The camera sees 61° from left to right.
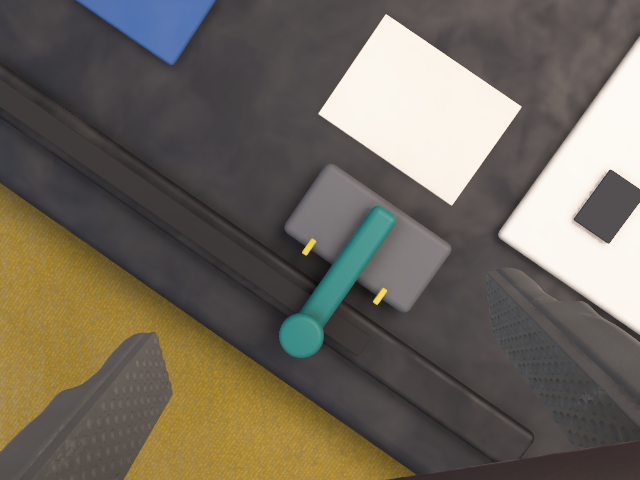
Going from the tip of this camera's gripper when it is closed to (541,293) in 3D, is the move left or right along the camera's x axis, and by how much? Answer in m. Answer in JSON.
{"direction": "right", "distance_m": 0.060}

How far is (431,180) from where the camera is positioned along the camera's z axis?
36.6 centimetres

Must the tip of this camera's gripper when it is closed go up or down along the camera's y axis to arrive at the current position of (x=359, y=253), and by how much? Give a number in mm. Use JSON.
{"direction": "up", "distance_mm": 23}

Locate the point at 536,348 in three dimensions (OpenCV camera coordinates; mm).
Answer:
(54, 27, 135)

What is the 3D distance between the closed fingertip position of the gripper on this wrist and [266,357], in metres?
0.207

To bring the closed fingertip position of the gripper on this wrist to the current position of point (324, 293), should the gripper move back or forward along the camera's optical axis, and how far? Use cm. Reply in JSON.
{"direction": "forward", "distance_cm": 15.9}

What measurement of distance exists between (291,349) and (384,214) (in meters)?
0.102

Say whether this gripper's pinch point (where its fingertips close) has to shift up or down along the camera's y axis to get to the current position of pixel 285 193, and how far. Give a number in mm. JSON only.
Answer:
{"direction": "up", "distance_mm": 64}

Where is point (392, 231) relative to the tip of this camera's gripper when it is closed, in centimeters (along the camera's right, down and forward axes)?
(4.5, -3.7, 16.8)

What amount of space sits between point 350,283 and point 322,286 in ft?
0.058

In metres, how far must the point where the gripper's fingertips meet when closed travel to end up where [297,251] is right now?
0.194

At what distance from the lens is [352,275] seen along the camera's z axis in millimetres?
341

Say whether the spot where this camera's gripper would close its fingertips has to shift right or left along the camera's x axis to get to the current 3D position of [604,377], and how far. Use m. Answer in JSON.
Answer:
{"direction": "right", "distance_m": 0.053}

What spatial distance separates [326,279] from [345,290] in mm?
14

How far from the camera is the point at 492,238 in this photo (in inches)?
14.45

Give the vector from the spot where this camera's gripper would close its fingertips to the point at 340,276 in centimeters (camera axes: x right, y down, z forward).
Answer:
(1.1, -0.9, 15.8)

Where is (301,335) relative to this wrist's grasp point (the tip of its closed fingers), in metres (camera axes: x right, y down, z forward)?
(-0.013, 0.027, 0.153)

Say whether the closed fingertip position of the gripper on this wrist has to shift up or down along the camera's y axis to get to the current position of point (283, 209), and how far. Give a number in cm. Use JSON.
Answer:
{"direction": "up", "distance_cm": 5.3}

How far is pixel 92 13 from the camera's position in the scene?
0.375 meters

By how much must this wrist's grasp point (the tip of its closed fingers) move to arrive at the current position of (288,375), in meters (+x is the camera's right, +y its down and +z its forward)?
(-0.023, 0.063, 0.197)
